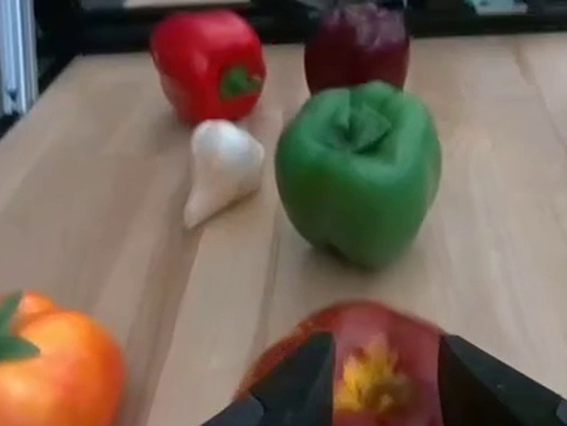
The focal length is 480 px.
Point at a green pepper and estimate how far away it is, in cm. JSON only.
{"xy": [358, 158], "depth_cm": 20.6}
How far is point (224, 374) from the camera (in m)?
0.217
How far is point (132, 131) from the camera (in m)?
0.370
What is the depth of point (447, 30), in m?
0.461
